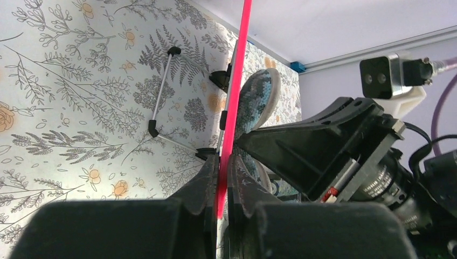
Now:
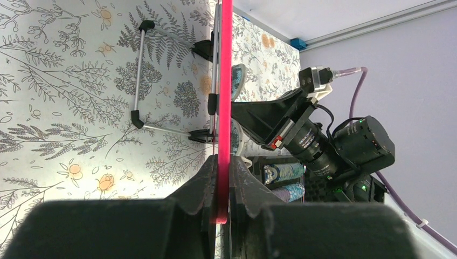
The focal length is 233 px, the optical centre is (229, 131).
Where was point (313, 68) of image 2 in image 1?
moved
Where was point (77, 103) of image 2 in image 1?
[101, 114]
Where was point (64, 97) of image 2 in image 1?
[90, 108]
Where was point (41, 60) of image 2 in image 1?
[74, 74]
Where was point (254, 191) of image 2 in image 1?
on the gripper
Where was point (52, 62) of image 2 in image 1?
[83, 76]
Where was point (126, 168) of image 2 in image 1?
[139, 176]
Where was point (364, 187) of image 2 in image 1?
moved
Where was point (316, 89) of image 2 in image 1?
moved
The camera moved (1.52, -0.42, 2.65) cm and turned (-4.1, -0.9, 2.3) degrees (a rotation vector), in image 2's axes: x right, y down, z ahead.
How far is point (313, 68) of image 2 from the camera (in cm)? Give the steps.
In image 1: it moved, so can't triangulate
Estimated depth ≈ 36.2 cm
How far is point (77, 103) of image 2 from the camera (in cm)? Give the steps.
In image 1: (101, 114)
Lens distortion: small
Without the rotation = (101, 114) rotated by (4.1, 0.9, -2.3) degrees = (104, 102)
Parallax in x = 104 − 77 = 27 px
Pixels from centre = 104 − 229 = -125 px
Depth = (focal length × move right − pixels from centre × move ahead) / parallax = (233 × 1.52 − (-125) × 2.65) / 27 = (354.16 − (-331.25)) / 27 = 685.41 / 27 = 25.4 cm
